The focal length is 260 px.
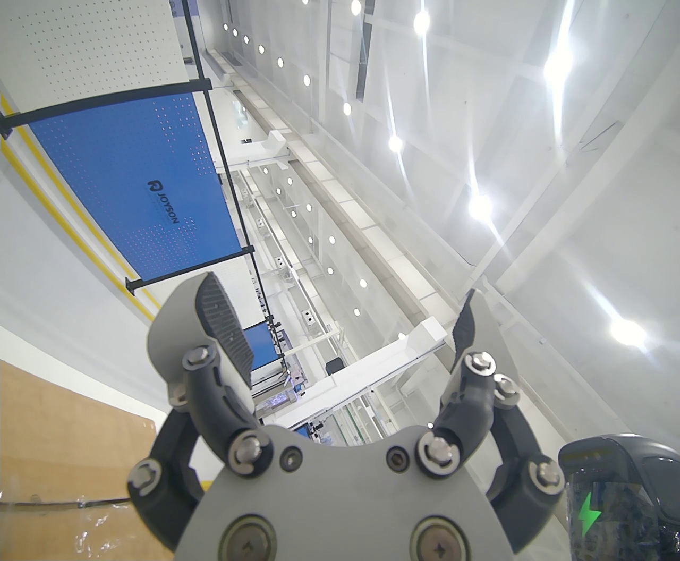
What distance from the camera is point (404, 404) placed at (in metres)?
7.71

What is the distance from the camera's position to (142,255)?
2.07m

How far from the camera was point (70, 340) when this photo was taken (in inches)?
52.93

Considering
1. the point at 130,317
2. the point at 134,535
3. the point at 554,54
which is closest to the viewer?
the point at 134,535

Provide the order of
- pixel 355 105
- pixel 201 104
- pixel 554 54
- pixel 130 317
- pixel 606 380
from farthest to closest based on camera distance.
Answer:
pixel 355 105 > pixel 606 380 > pixel 554 54 > pixel 130 317 > pixel 201 104

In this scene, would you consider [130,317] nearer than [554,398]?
Yes

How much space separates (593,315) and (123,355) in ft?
20.82

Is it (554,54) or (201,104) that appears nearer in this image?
(201,104)

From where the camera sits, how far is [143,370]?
6.631 ft

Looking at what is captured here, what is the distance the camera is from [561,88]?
3309 millimetres

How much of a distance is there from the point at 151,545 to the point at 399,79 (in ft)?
24.04

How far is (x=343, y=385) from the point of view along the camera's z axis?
5.82 metres

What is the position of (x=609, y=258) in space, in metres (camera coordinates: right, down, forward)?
(3.997, -0.322, 3.636)

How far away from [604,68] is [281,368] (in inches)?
263.14

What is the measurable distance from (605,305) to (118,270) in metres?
6.44

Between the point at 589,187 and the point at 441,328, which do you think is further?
the point at 441,328

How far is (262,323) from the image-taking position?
3.50 metres

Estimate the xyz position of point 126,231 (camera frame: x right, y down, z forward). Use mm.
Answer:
(-1712, -372, 1881)

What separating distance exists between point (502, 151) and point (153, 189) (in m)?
5.31

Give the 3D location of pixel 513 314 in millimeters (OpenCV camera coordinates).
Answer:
(3840, 806, 5792)

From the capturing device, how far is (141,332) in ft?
7.16

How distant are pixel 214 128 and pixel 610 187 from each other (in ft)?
15.99

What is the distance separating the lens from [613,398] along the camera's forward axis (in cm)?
419.2
